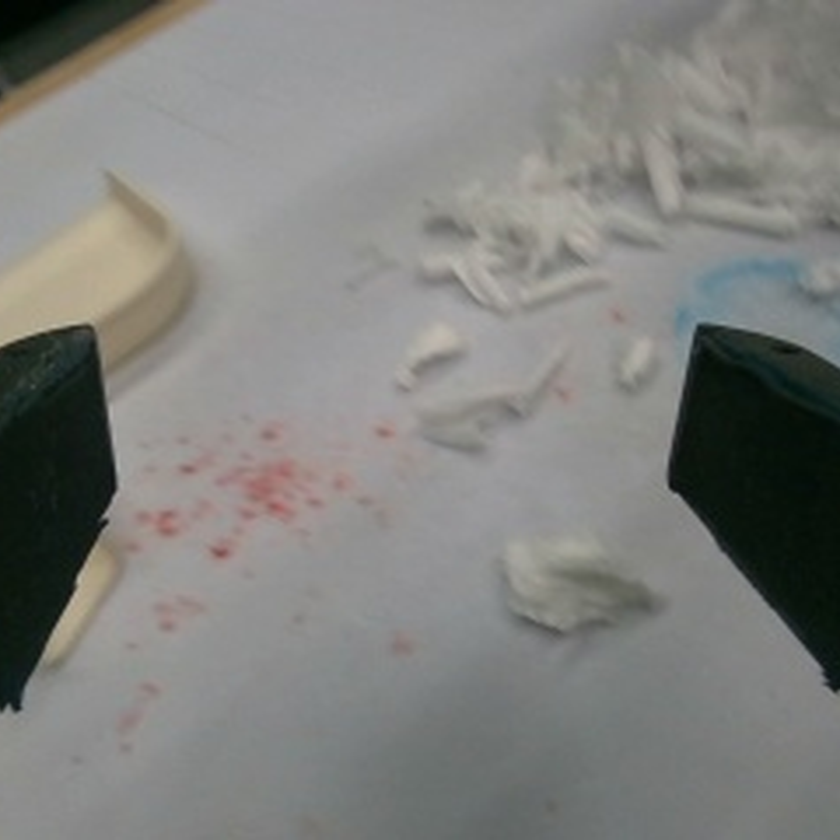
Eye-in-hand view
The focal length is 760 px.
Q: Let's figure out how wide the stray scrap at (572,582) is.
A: About 2.6 cm
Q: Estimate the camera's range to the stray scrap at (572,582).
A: About 15.7 cm
